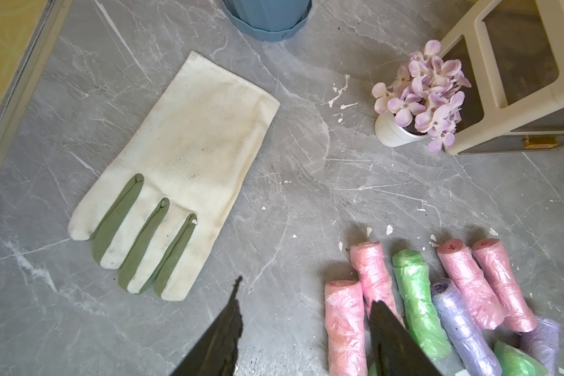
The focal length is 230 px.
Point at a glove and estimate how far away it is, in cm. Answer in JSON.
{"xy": [151, 212], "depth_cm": 25.1}
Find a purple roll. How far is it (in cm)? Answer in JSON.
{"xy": [479, 360], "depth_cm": 26.8}
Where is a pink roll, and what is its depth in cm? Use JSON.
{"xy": [488, 251], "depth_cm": 29.7}
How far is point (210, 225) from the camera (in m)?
0.26
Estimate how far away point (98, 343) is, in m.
0.23
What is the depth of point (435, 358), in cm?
24.9
